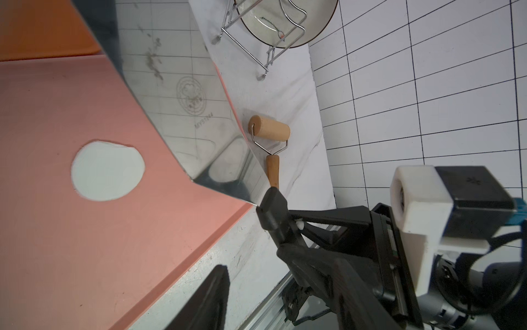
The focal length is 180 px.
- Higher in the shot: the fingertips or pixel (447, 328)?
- the fingertips
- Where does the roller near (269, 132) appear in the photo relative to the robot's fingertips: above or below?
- above
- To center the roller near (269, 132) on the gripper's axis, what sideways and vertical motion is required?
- right 0.4 cm / down 3.1 cm
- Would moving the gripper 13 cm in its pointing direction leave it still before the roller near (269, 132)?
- yes
